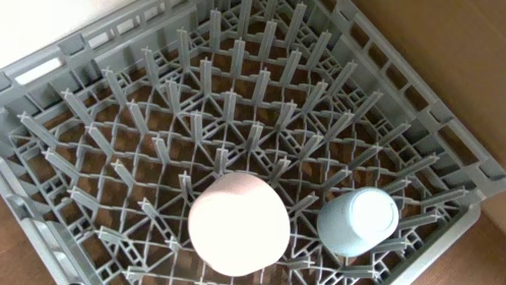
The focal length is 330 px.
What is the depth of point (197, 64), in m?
0.502
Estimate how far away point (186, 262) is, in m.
0.433
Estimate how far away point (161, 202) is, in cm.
44.7
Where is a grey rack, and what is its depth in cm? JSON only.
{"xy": [197, 90], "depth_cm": 49.2}
